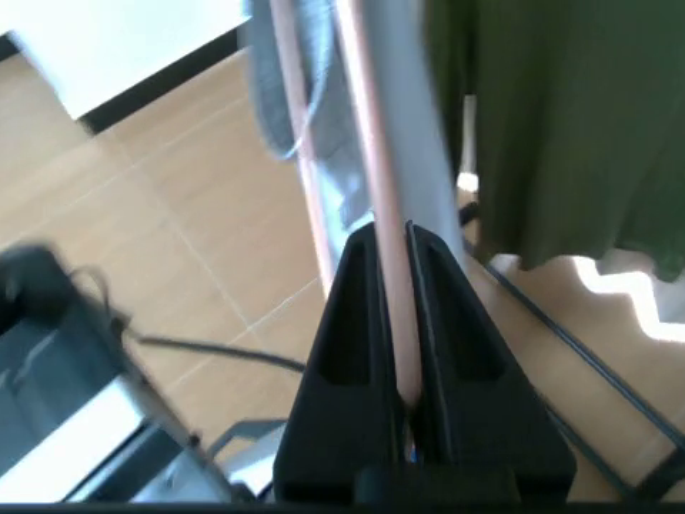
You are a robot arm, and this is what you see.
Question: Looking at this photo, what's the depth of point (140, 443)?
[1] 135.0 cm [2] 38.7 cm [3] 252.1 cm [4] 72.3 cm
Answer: [2] 38.7 cm

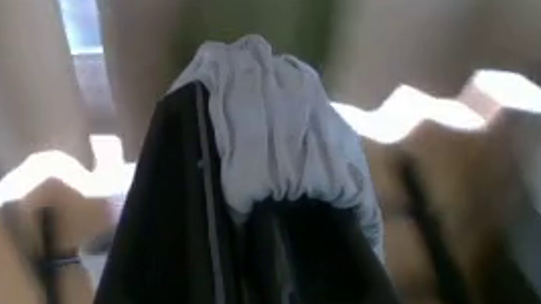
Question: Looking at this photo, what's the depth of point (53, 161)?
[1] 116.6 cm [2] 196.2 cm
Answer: [1] 116.6 cm

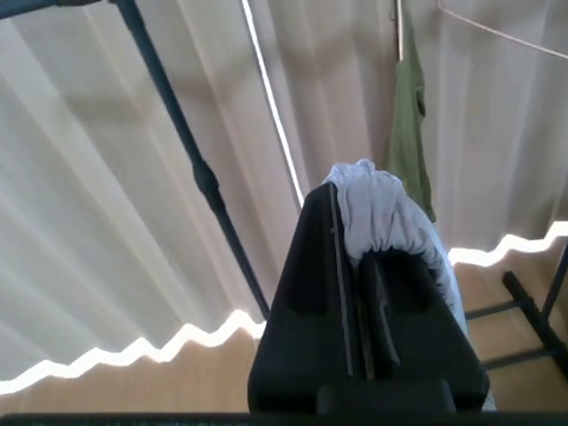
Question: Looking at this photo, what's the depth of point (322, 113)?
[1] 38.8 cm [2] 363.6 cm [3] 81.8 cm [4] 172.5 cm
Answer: [3] 81.8 cm

